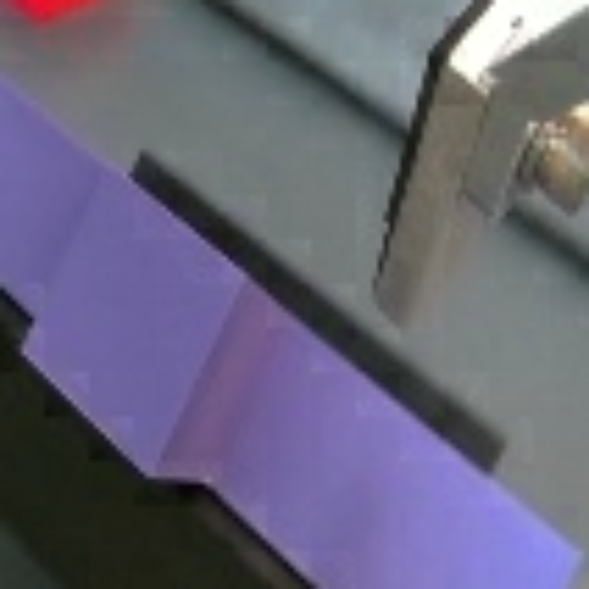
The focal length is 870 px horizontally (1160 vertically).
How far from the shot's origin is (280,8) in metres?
0.41

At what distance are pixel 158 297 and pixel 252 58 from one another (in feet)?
0.86

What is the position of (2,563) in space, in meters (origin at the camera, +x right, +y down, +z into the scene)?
(-0.071, 0.050, 0.207)

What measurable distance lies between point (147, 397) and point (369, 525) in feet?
0.16

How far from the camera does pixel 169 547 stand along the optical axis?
0.598ft

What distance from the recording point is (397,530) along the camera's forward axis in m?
0.17

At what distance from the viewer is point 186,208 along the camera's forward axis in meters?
0.25

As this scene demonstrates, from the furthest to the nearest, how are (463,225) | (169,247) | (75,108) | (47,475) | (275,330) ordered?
1. (75,108)
2. (47,475)
3. (275,330)
4. (169,247)
5. (463,225)

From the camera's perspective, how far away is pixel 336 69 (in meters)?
0.40

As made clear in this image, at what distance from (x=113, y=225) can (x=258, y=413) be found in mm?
44

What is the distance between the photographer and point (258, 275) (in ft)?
0.81

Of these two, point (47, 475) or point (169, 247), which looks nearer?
point (169, 247)

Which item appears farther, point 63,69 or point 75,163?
point 63,69

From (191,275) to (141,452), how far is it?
0.02 metres

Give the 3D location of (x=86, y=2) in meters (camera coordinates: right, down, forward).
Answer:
(-0.095, -0.100, 0.384)

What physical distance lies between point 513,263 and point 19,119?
0.737 ft

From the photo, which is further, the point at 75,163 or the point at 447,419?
the point at 447,419

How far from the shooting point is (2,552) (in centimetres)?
20.9

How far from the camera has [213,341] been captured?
0.14 metres

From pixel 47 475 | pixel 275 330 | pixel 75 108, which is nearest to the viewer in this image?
pixel 275 330

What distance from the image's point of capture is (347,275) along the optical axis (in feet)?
1.05

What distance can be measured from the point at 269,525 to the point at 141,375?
41mm

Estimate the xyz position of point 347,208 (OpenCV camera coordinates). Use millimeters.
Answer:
(20, -26, 348)
